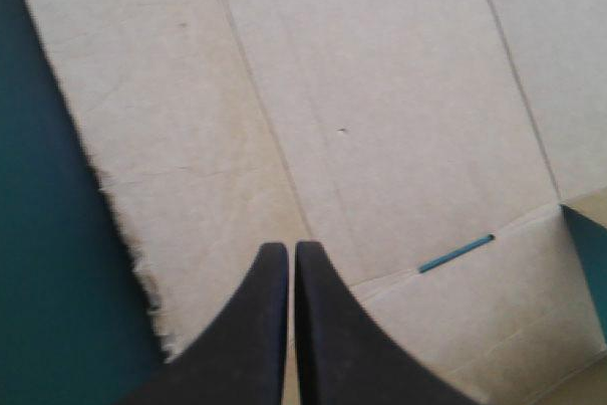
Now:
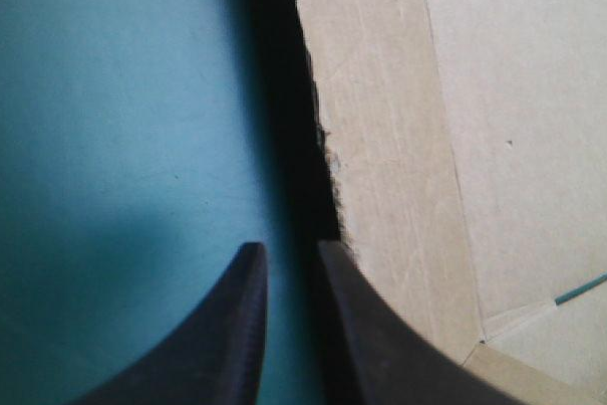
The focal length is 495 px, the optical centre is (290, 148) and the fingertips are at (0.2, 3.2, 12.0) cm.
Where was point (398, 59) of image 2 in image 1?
[188, 77]
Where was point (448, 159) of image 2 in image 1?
[271, 155]
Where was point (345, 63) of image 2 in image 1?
[114, 93]
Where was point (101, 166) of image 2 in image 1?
out of view
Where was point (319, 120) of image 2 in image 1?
[82, 146]
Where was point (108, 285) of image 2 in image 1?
out of view
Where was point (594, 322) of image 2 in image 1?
[468, 285]
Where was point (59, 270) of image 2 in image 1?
out of view
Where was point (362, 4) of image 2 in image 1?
[135, 38]
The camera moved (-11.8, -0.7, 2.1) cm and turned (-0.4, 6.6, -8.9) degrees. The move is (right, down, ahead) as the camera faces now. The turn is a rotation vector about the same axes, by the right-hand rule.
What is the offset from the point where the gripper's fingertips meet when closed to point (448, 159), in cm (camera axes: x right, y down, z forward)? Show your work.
Same point in image 1: (271, 155)
Lens distortion: small
Without the rotation = (271, 155) rotated by (0.4, -6.6, 8.9) degrees = (213, 144)
Shift in x = 213 - 448 = -235 px
Pixels from centre = 213 - 290 = -77 px
Depth = (focal length × move right - pixels from centre × move ahead) / shift = (495 × (-11.8) - (-77) × 2.1) / (-235) = (-5841 - (-161.7)) / (-235) = -5679.3 / (-235) = 24.2 cm
Right of the camera = (x - centre x) × depth / focal length = (448 - 290) × 24.2 / 495 = 7.7 cm
Down from the camera = (y - centre y) × depth / focal length = (159 - 148) × 24.2 / 495 = 0.5 cm
Offset = (right, down, depth) - fingertips = (7.7, 0.5, 24.2) - (0.2, 3.2, 12.0) = (7.5, -2.7, 12.2) cm
Between the fingers? no
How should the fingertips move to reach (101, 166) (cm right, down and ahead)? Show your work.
Same point in image 1: out of view, so can't triangulate
Depth ≈ 17.1 cm
Right of the camera = (x - centre x) × depth / focal length = (101 - 290) × 17.1 / 495 = -6.5 cm
Down from the camera = (y - centre y) × depth / focal length = (166 - 148) × 17.1 / 495 = 0.6 cm
Offset = (right, down, depth) - fingertips = (-6.5, 0.6, 17.1) - (0.2, 3.2, 12.0) = (-6.7, -2.6, 5.1) cm
Between the fingers? no
